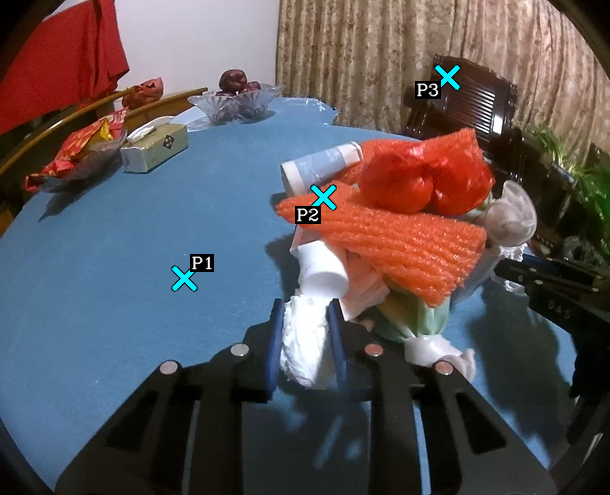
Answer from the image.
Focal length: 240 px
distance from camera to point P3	44.7 in
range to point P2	6.2 in
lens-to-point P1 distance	6.9 in
